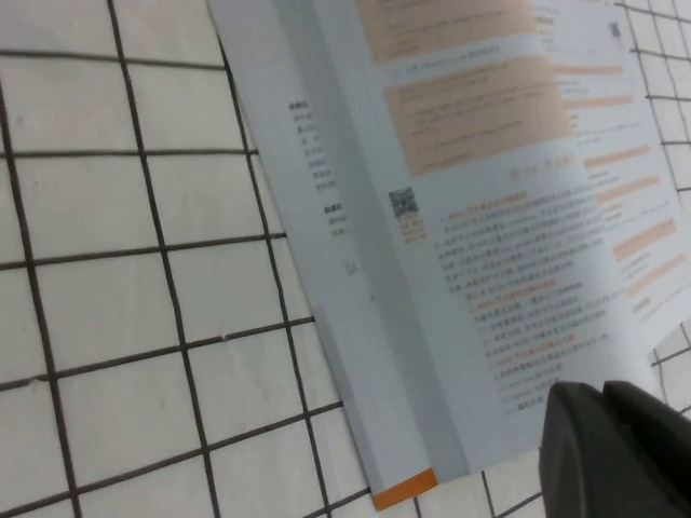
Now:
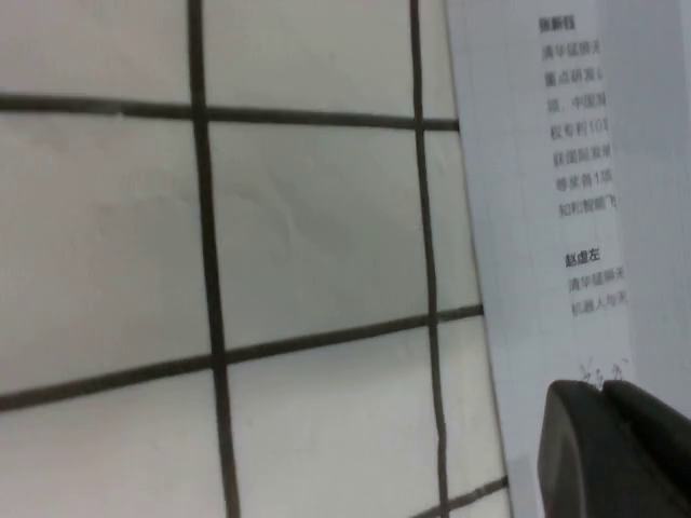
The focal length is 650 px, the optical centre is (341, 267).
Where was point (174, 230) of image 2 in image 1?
[134, 216]
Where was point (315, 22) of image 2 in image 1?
[197, 110]
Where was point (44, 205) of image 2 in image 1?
[71, 207]
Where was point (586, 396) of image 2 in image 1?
on the gripper
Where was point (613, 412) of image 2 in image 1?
on the gripper
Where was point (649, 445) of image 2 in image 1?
on the gripper
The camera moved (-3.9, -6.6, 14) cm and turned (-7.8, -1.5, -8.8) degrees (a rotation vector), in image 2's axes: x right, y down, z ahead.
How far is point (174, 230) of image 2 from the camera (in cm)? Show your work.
In image 1: (134, 216)
Lens distortion: small
Corrected for the turn = (134, 216) rotated by (7.8, 1.5, 8.8) degrees = (165, 96)
Shift in y = 96 - 230 = -134 px
Pixels from centre = 96 - 267 = -171 px
Depth = (focal length * move down - pixels from centre * move ahead) / shift = (650 * (-6.6) - (-171) * 14) / (-134) = (-4290 - (-2394)) / (-134) = -1896 / (-134) = 14.1 cm
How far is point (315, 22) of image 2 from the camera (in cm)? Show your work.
In image 1: (197, 110)
Lens distortion: small
Corrected for the turn = (197, 110) rotated by (7.8, 1.5, 8.8) degrees = (242, -6)
Shift in x = 242 - 315 = -73 px
Pixels from centre = 242 - 341 = -99 px
Depth = (focal length * move right - pixels from centre * move ahead) / shift = (650 * (-3.9) - (-99) * 14) / (-73) = (-2535 - (-1386)) / (-73) = -1149 / (-73) = 15.7 cm
